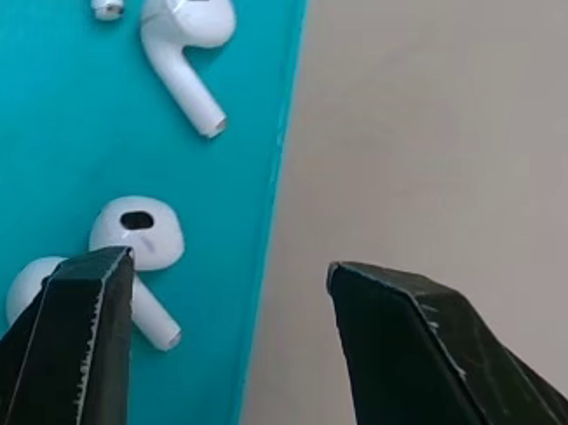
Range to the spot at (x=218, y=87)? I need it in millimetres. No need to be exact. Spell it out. one hundred forty-two millimetres
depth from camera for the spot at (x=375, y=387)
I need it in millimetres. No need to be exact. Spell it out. eighty-seven millimetres
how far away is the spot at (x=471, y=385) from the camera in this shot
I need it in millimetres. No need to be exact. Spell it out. sixty-nine millimetres
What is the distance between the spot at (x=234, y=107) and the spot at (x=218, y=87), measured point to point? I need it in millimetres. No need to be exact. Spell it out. five millimetres
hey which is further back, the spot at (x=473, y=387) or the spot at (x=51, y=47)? the spot at (x=51, y=47)
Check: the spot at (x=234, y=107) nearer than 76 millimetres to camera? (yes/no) no
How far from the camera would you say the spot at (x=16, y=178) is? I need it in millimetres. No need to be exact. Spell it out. one hundred twenty-nine millimetres
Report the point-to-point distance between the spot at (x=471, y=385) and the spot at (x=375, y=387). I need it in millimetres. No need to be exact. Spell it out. nineteen millimetres
